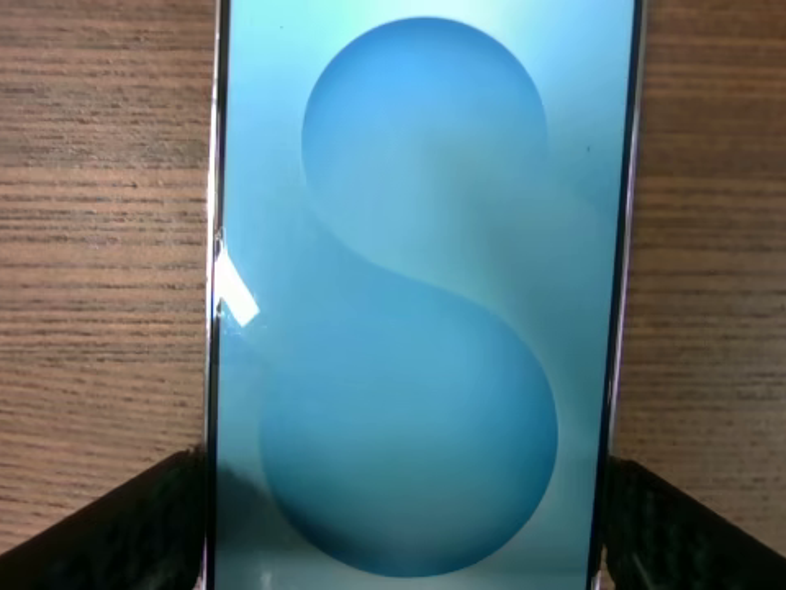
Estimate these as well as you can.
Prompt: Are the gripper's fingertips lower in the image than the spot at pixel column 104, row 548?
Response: no

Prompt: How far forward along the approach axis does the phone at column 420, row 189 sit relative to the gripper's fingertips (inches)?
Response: 0.7

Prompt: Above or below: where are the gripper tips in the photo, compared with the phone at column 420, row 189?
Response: below

